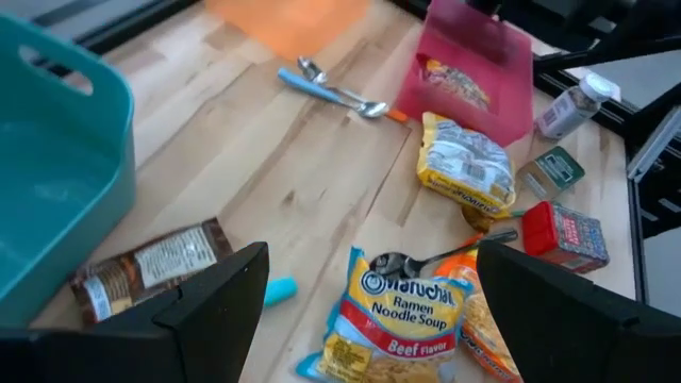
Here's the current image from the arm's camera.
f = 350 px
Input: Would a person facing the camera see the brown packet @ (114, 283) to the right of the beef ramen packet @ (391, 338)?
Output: Yes.
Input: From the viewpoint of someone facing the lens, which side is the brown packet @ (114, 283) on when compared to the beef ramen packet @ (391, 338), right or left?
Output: Right.
